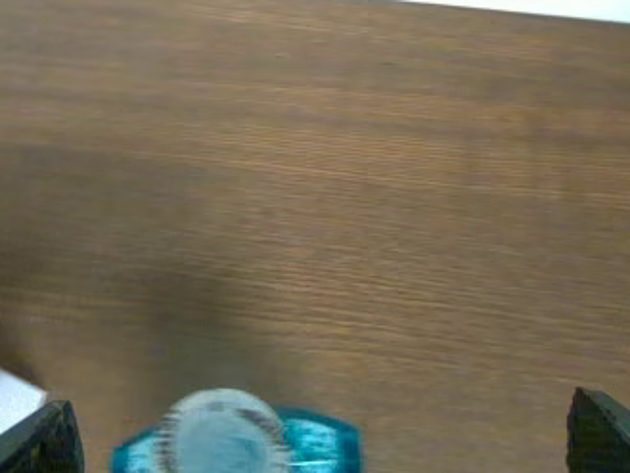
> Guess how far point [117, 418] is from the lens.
31.3 cm
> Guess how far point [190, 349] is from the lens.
32.8 cm
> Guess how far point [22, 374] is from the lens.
32.0 cm
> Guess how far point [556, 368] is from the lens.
33.0 cm
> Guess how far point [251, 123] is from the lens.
38.6 cm
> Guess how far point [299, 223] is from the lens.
35.9 cm
